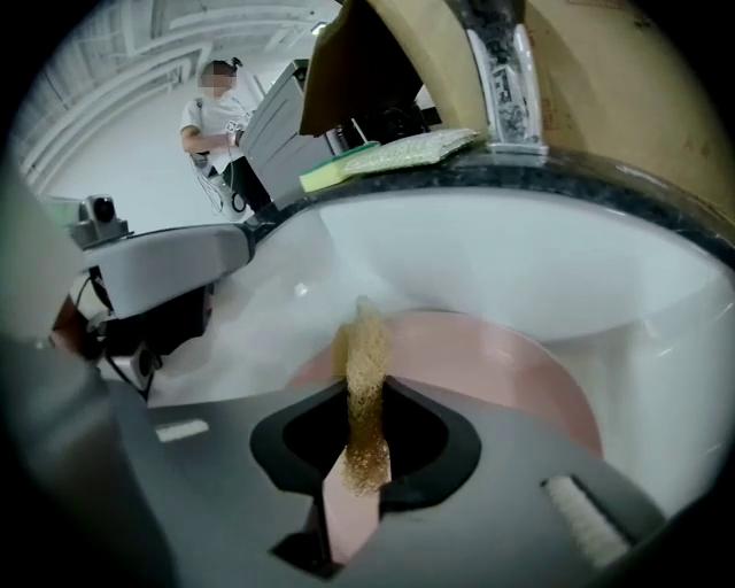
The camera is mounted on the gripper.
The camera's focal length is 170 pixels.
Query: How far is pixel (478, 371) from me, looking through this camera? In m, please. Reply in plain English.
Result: In camera coordinates, pixel (478, 371) has a depth of 0.136 m.
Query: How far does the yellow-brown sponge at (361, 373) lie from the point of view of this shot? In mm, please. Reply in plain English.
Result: Measured from the camera, the yellow-brown sponge at (361, 373) is 91 mm away.
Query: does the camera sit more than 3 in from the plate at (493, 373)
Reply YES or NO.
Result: YES
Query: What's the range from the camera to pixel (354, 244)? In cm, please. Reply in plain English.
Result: The range from the camera to pixel (354, 244) is 20.4 cm.
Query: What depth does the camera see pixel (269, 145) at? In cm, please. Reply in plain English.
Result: The distance from the camera to pixel (269, 145) is 43.6 cm.
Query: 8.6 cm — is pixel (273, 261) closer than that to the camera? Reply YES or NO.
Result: NO
